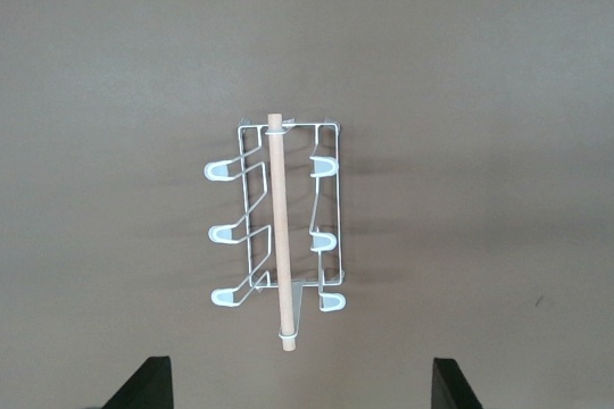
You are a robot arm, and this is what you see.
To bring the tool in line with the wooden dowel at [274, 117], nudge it left.
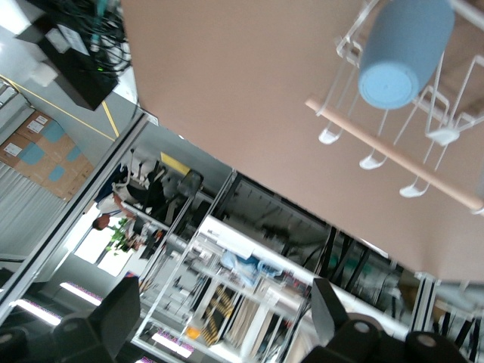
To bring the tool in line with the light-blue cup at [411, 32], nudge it right.
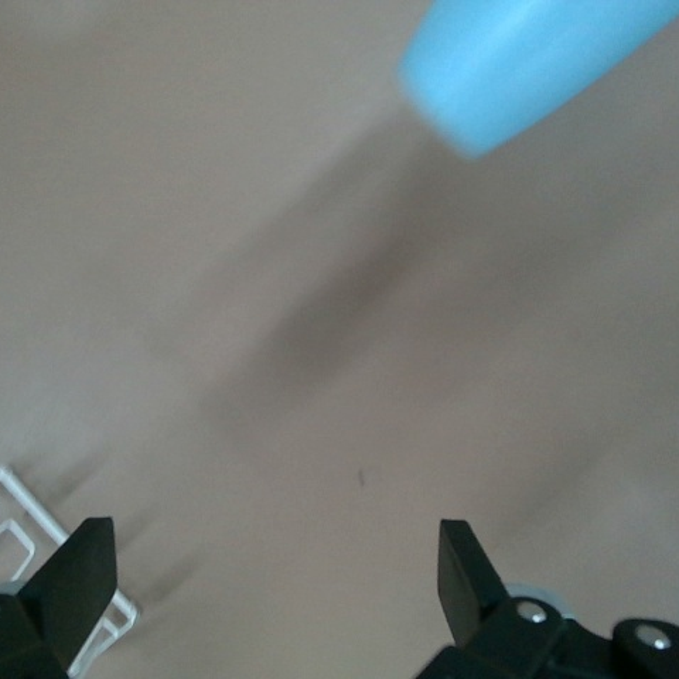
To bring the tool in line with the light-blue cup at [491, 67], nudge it right.
